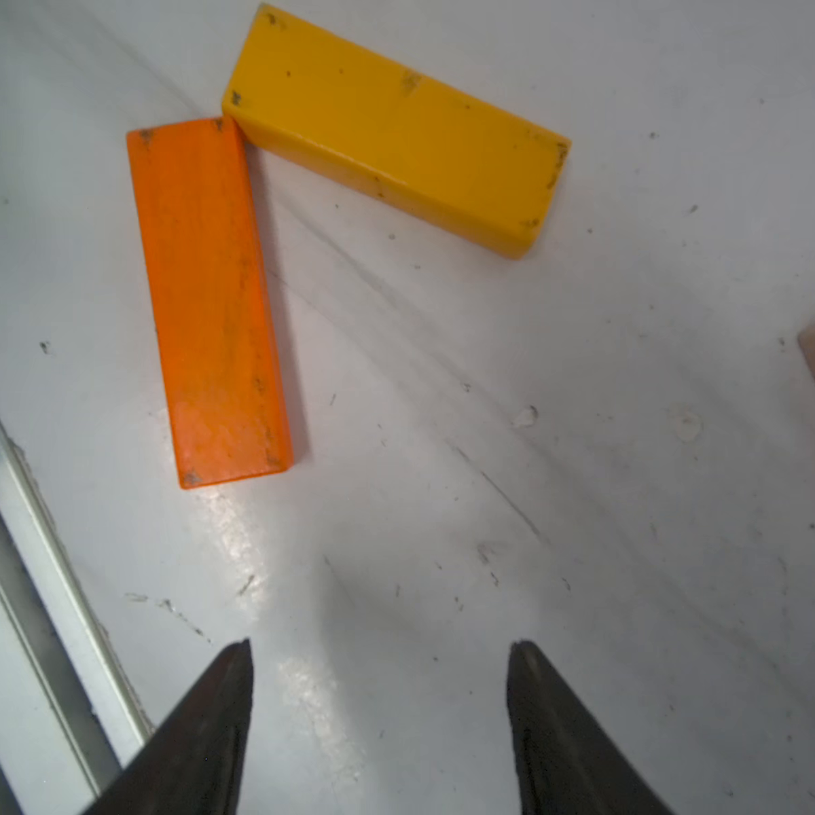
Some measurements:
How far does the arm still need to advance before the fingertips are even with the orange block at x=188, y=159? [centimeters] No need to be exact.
Roughly 7 cm ahead of the tips.
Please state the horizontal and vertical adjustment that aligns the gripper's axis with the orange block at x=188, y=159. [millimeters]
Shift 50 mm to the left and 88 mm up.
